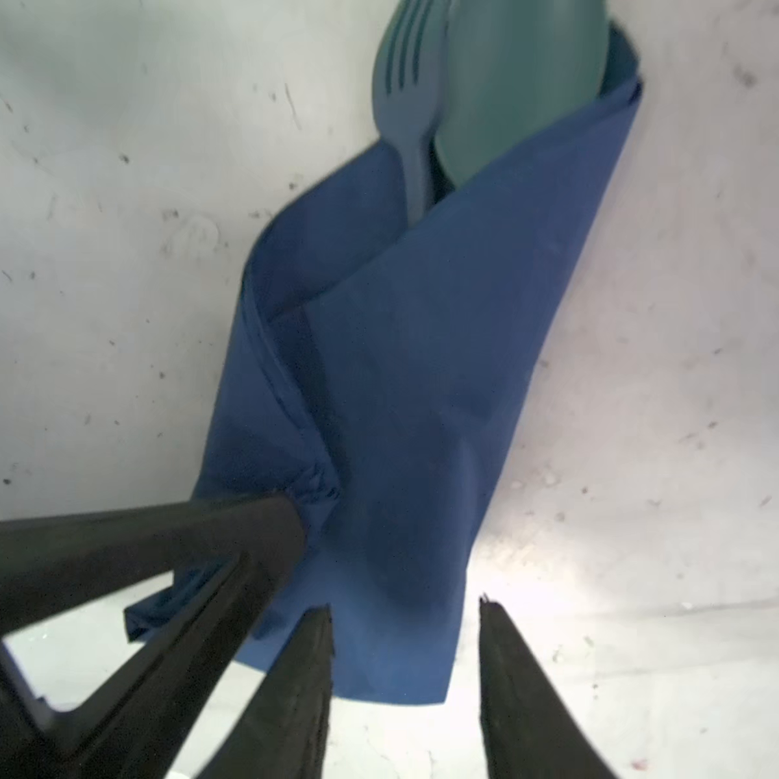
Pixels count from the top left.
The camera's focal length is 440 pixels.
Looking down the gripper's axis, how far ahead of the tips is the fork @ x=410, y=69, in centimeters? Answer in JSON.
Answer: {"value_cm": 7.3}
